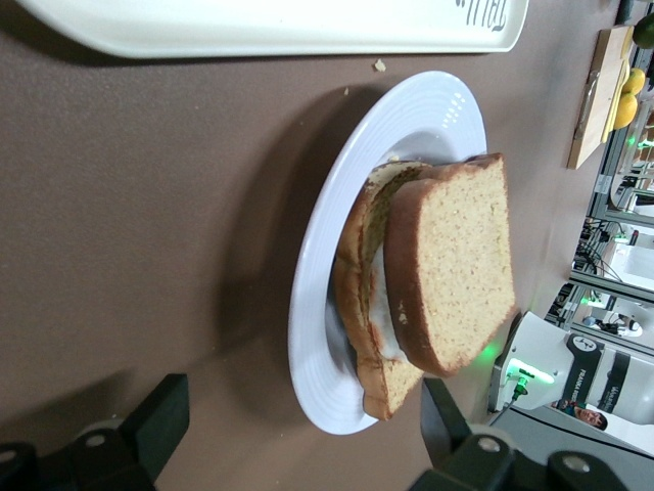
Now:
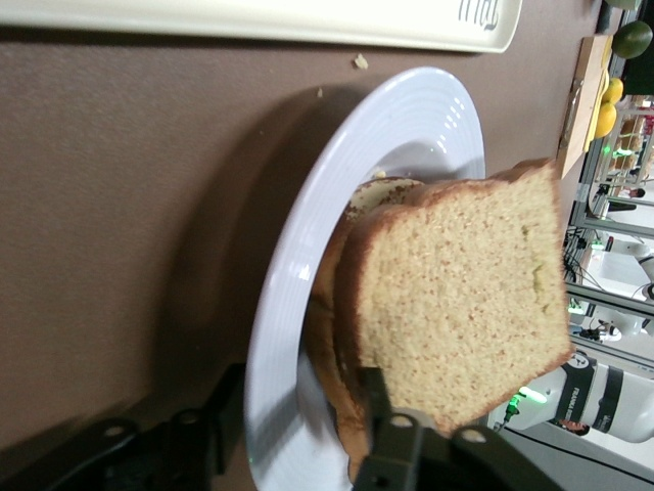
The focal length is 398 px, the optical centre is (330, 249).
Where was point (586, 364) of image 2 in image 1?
[593, 348]
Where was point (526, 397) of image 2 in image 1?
[534, 378]
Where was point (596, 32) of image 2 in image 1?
[615, 24]
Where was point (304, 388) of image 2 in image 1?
[329, 330]
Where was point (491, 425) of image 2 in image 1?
[500, 405]
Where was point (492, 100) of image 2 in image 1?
[500, 94]
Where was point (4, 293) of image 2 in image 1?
[137, 230]
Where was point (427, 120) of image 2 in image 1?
[433, 113]
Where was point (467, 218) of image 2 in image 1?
[466, 193]
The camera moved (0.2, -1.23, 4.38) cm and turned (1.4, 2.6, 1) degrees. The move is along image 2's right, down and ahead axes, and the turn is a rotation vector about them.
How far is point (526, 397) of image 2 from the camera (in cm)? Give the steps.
Same point in image 1: (534, 378)
Lens distortion: small
With the camera's turn undone = (534, 378) rotated by (-1.4, -2.6, -1) degrees = (515, 382)
Disparity in y = 382 - 397 = -15 px
Pixels from centre = 382 - 249 = 133 px
Depth = (focal length · move down - pixels from centre · move ahead) / disparity = (398 · (-1.23) - 133 · 4.38) / (-15) = (-489.54 - 582.54) / (-15) = -1072.08 / (-15) = 71.5 cm
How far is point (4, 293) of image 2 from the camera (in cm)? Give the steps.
Same point in image 1: (137, 230)
Lens distortion: small
With the camera's turn undone = (137, 230) rotated by (-1.4, -2.6, -1) degrees = (114, 243)
Disparity in x = 114 - 4 = 110 px
Pixels from centre = 114 - 330 = -216 px
Depth = (focal length · move right - pixels from centre · move ahead) / disparity = (398 · 0.2 - (-216) · 4.38) / 110 = (79.6 - (-946.08)) / 110 = 1025.68 / 110 = 9.3 cm
